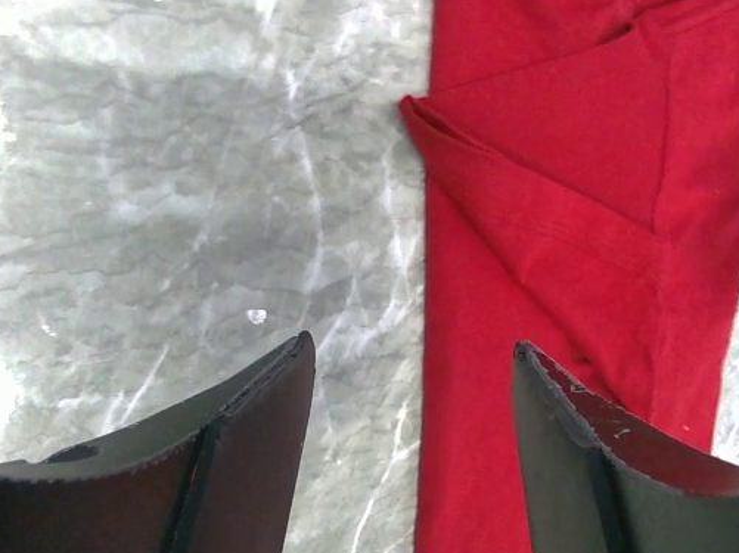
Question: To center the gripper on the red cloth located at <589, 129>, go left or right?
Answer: right

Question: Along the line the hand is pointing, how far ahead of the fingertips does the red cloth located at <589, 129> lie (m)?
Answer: 0.157 m

